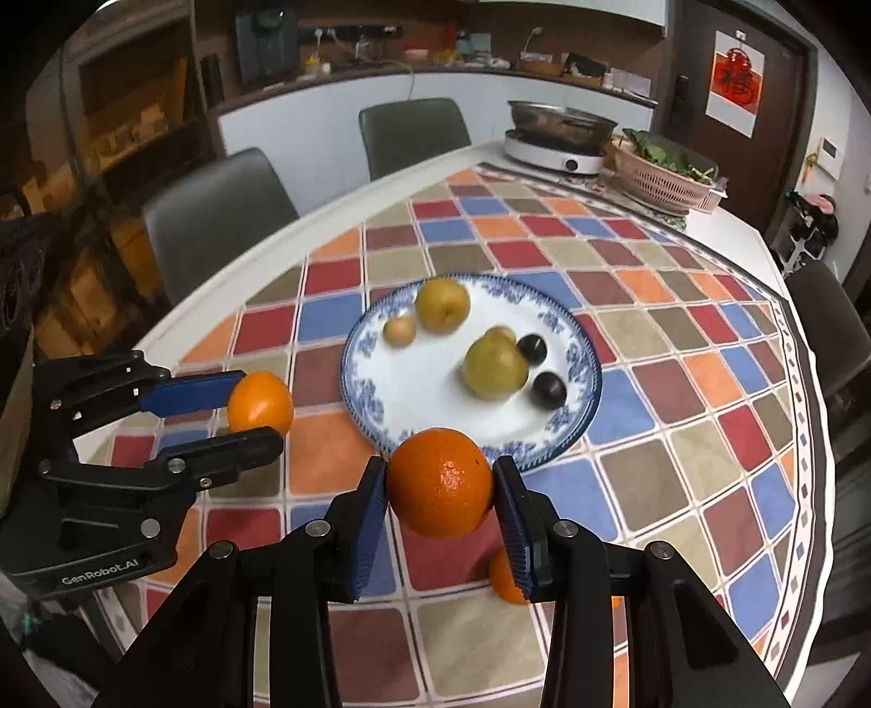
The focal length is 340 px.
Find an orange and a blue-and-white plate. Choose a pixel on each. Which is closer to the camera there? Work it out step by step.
Orange: pixel (440, 477), depth ≈ 10.1 cm
Blue-and-white plate: pixel (397, 394), depth ≈ 26.1 cm
Comparison: 10.1 < 26.1
Answer: orange
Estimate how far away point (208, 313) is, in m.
0.341
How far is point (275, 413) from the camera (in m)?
0.127
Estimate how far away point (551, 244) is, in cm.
41.1
